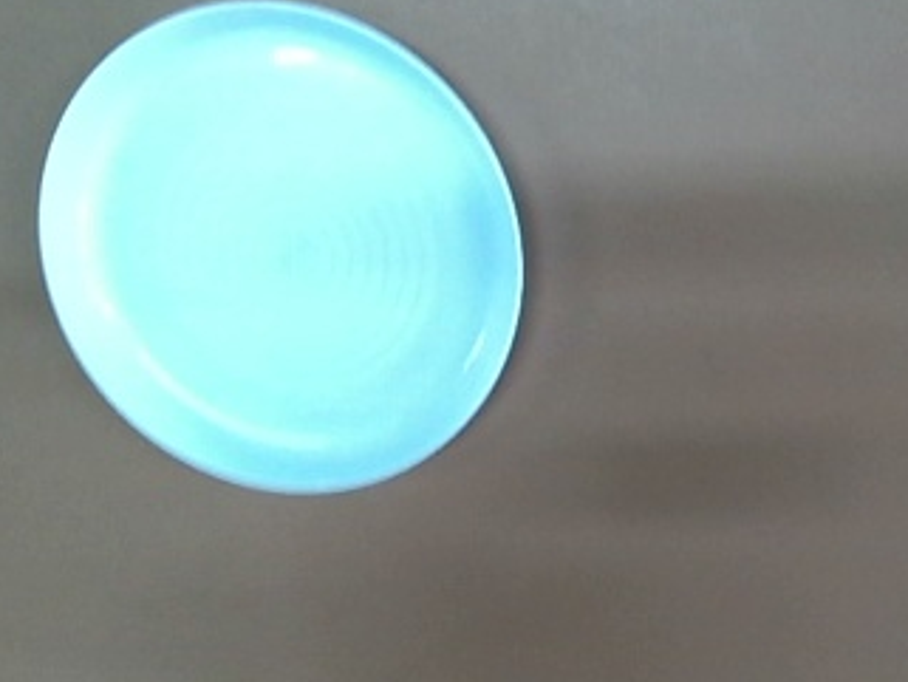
<question>Could a parallel gripper set to 9 centimetres close around the pale blue plate? Answer yes or no.</question>
<answer>No.</answer>
<question>How far from the camera would you say the pale blue plate is (cm)? No need to be exact. Just the number.</question>
<answer>43</answer>
